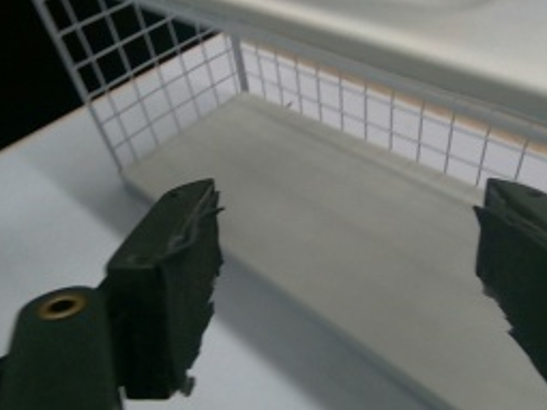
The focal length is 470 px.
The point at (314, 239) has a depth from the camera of 0.33 m.
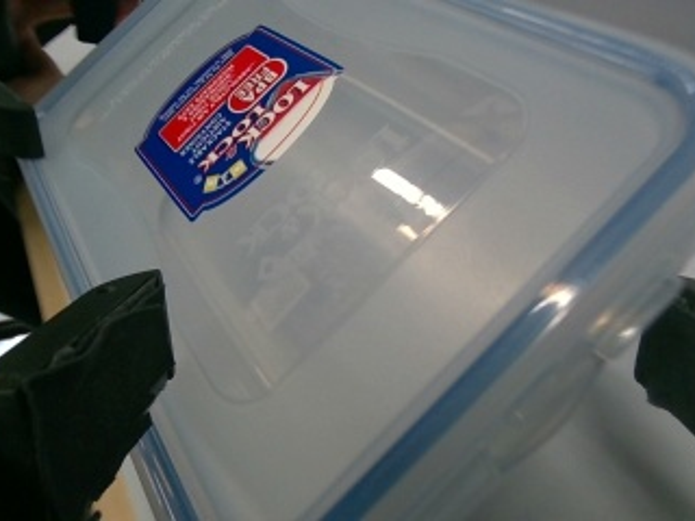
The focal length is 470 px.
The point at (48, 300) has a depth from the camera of 0.24 m.
